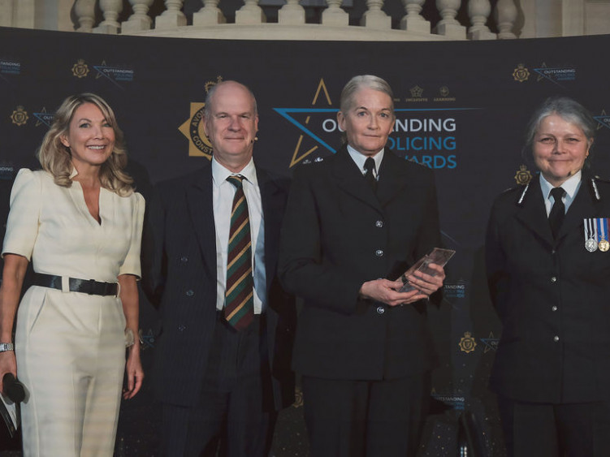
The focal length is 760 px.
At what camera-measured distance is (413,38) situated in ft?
13.6

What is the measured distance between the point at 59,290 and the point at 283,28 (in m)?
2.30

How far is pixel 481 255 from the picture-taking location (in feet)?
10.7

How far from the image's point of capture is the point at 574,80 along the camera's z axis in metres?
3.30

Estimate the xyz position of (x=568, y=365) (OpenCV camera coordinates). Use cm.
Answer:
(74, 39, 213)

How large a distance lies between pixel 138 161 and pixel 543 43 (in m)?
1.85

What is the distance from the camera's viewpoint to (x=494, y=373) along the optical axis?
2.27 metres

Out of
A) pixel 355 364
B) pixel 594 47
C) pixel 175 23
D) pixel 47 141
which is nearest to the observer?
pixel 355 364

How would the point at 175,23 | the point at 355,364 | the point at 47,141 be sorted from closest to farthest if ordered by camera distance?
the point at 355,364 < the point at 47,141 < the point at 175,23

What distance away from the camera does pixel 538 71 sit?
3.32 meters

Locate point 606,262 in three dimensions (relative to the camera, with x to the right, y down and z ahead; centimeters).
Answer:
(88, 10, 220)

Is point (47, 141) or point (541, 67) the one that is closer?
point (47, 141)

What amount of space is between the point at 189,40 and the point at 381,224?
1670mm

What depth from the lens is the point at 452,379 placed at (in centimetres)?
318

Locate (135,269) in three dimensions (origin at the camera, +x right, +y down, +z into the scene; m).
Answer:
(-0.54, 0.13, 2.43)

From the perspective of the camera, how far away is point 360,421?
203cm

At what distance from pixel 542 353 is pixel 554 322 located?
0.32ft

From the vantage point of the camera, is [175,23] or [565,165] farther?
[175,23]

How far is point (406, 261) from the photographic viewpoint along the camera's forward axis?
2143 mm

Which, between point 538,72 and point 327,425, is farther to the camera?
point 538,72

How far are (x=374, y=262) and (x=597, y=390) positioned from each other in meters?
0.71

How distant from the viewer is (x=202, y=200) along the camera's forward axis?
2433mm

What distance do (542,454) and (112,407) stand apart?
1246mm
